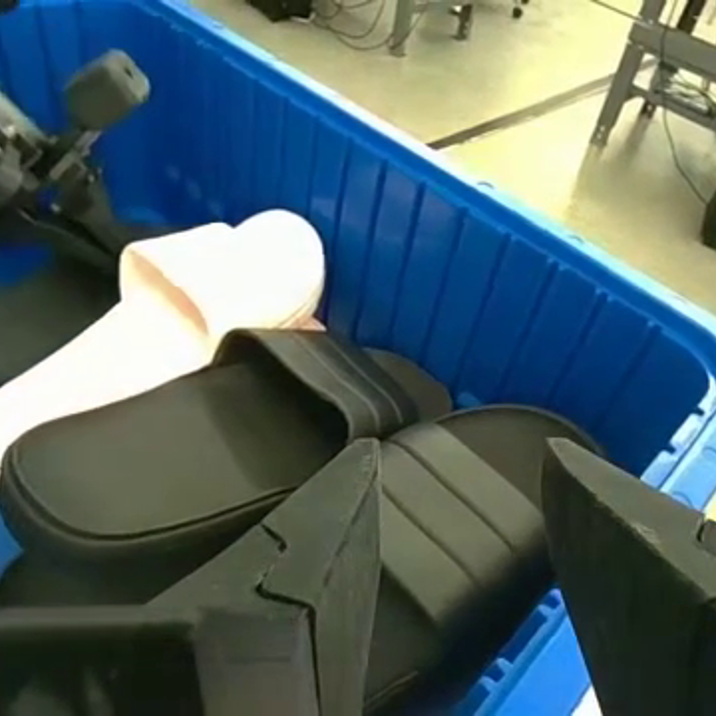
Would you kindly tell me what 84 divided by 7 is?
12

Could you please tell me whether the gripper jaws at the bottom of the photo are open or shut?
The gripper jaws are open, with a gap between them.

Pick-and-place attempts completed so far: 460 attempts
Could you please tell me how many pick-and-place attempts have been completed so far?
460 attempts

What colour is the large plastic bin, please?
Blue

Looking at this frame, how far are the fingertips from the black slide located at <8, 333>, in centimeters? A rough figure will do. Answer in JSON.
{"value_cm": 43}

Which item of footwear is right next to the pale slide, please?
A black slide is right next to the pale one.

